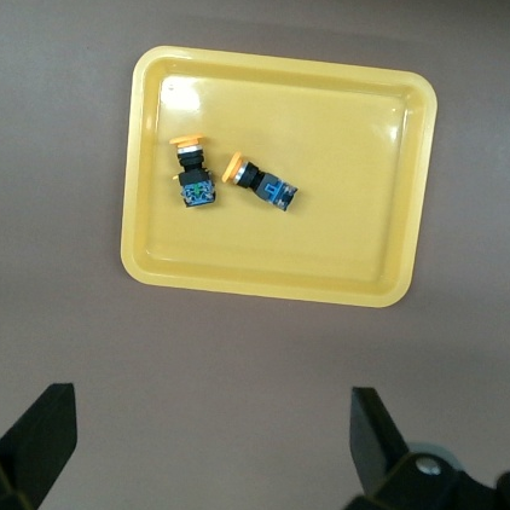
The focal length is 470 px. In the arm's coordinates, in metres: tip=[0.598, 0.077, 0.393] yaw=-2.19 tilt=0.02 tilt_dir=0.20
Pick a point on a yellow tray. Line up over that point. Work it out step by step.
Yellow tray: at (354, 177)
Going straight down, the gripper lands at: (242, 243)
Offset right in the picture ≈ 0.133 m
Offset up in the picture ≈ 0.077 m
Picture right, in the arm's axes = (cos(yaw), sin(yaw)) = (cos(-2.19), sin(-2.19)) = (-0.580, -0.814)
Picture up, in the arm's axes = (-sin(yaw), cos(yaw)) = (0.814, -0.580)
Move = offset right × picture right + offset up × picture up = 0.133 × (-0.580, -0.814) + 0.077 × (0.814, -0.580) = (-0.014, -0.153) m
Target = tip + move = (0.598, 0.077) + (-0.014, -0.153) = (0.584, -0.076) m
Distance to move = √((-0.014)² + (-0.153)²) = 0.154 m
Lined up before the move (within 0.02 m)? 0.154 ≥ 0.02, so no
